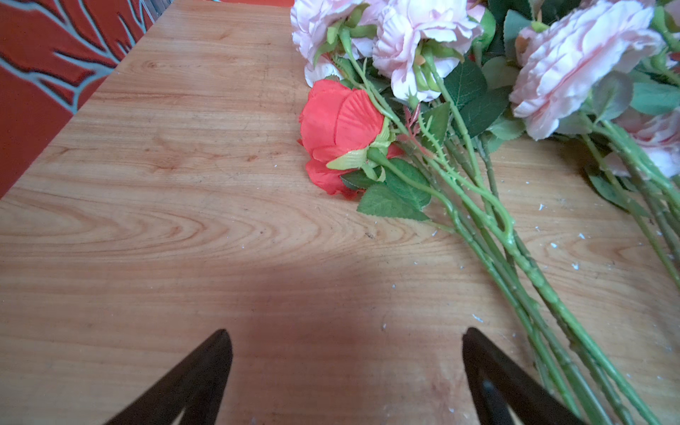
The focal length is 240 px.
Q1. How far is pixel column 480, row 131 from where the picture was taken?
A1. 0.189 m

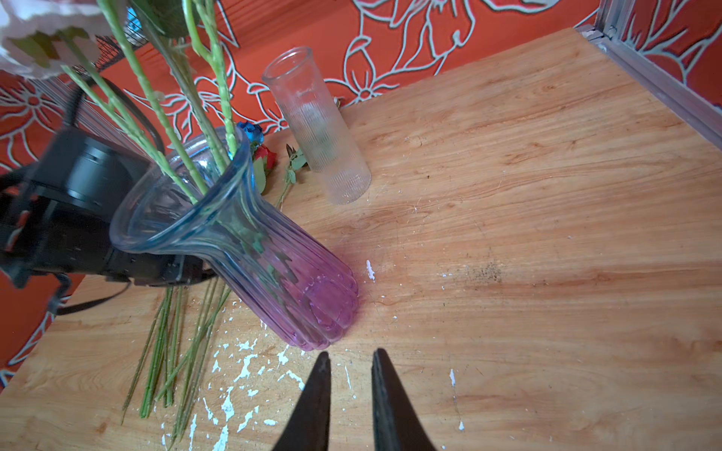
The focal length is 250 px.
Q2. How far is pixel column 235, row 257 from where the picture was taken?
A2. 0.179 m

